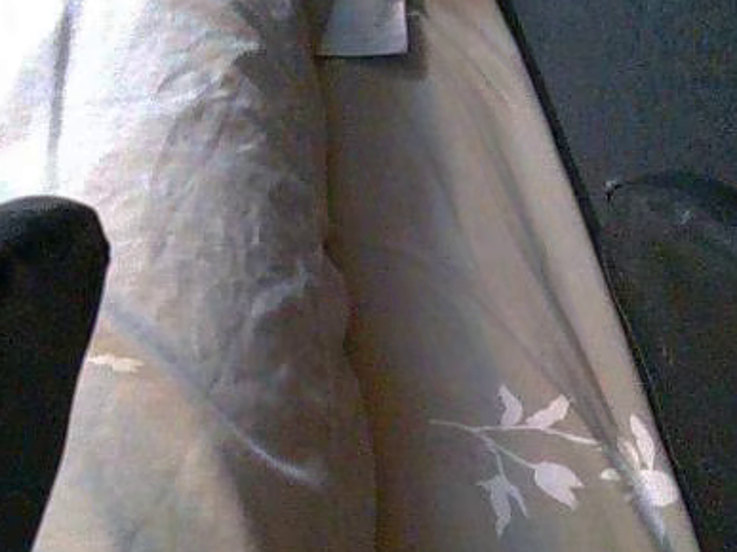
**Question:** Does the point at <212, 136> appear deeper in the image than the point at <650, 324>?
**Answer:** Yes.

**Question:** Does the point at <722, 195> appear deeper in the image than the point at <568, 275>?
**Answer:** No.

**Question:** Does the point at <214, 40> appear deeper in the image than the point at <303, 427>?
**Answer:** Yes.

